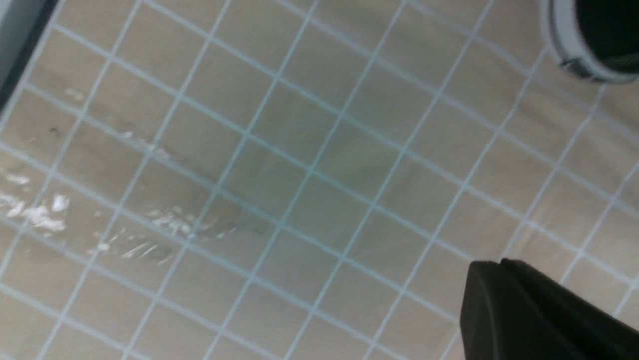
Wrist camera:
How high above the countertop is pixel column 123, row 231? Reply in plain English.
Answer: It's 0.0cm up.
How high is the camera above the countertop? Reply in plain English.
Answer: It's 29.3cm up.
